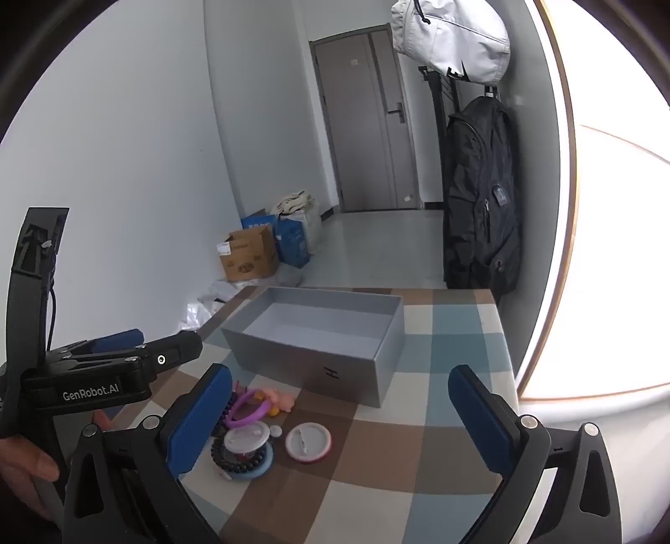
(1) From where this photo was taken, how far away is the surface at (321, 191)?
A) 245.6 centimetres B) 134.3 centimetres C) 73.4 centimetres
Solution: A)
(2) Which is nearer to us in this shot, the surface at (217, 245) or the surface at (150, 402)?
A) the surface at (217, 245) B) the surface at (150, 402)
Solution: B)
(3) Please report the distance between the lens and the surface at (166, 134).
A) 83.4 centimetres B) 40.8 centimetres
Solution: A)
(4) Work out which of the surface at (383, 277) and the surface at (524, 395) is closer to the camera.
A) the surface at (524, 395) B) the surface at (383, 277)
Solution: A)
(5) Tell me the distance between the camera and the surface at (442, 415).
A) 10.1 centimetres B) 38.2 centimetres C) 19.6 centimetres
Solution: C)
(6) Measure how far the surface at (442, 415) and the surface at (383, 277) are from each other.
A) 228.9 centimetres B) 30.0 centimetres C) 116.3 centimetres D) 59.0 centimetres
Solution: C)
